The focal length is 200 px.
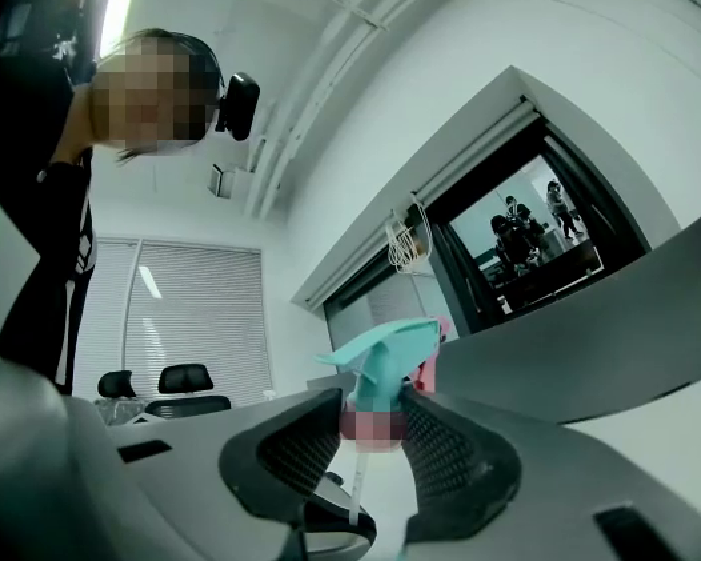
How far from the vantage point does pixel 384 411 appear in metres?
0.095

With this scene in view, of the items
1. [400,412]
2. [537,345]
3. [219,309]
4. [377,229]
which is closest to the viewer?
[400,412]

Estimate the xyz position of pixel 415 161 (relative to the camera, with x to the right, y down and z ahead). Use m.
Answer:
(0.277, -0.529, 0.794)

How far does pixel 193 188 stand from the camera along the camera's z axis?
1817mm

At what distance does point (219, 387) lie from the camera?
127.0 centimetres

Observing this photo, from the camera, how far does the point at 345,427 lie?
0.096 metres

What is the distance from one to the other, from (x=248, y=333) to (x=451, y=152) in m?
1.843

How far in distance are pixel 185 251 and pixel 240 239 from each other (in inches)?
20.79

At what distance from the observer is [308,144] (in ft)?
5.591

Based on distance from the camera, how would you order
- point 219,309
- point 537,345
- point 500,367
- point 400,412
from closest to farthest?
1. point 400,412
2. point 537,345
3. point 500,367
4. point 219,309

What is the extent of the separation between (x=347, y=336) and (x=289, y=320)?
56.0cm

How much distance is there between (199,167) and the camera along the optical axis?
1.931 m

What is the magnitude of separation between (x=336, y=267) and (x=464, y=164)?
1.036 m

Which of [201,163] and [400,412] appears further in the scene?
[201,163]

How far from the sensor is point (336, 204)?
127.9 centimetres

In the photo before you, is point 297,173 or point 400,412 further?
point 297,173

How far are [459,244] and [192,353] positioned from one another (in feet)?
6.491

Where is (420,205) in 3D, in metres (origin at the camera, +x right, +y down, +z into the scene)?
(0.345, -0.378, 0.941)

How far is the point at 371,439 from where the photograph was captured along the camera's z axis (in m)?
0.093

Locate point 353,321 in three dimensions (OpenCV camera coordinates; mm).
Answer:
(29, 386, 1848)

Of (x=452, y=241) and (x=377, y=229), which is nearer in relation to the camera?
(x=452, y=241)

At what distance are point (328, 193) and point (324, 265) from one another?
1.706 ft

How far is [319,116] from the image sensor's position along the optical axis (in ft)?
4.760
